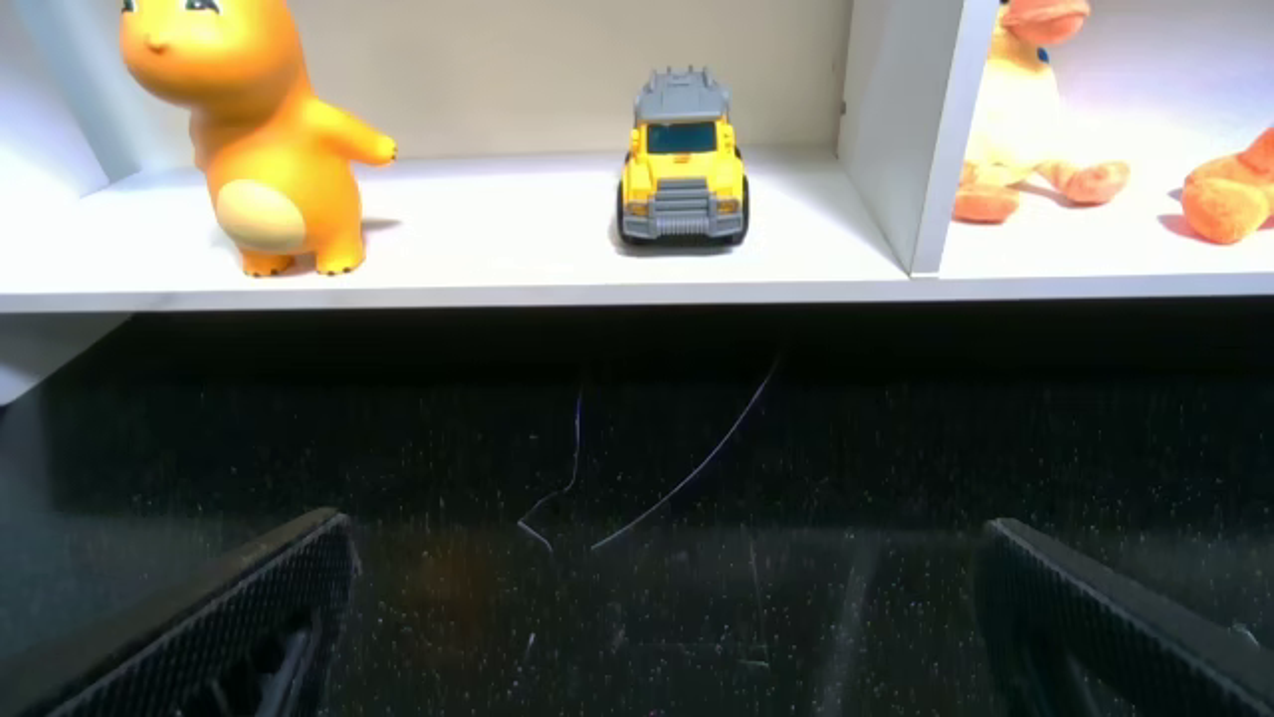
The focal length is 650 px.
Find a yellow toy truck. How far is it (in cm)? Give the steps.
Pixel: (683, 186)
Endpoints: (683, 72), (683, 241)
Apparent size = 241 − 72 = 169 px
Actual size ≈ 8.5 cm
Distance from the camera = focal length × actual size ÷ apparent size = 650 × 8.5 ÷ 169 = 32.7 cm
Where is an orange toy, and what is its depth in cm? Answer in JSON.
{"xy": [1227, 198], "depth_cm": 30.1}
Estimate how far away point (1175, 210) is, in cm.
34.3
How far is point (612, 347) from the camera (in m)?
0.43
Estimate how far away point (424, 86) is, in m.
0.46
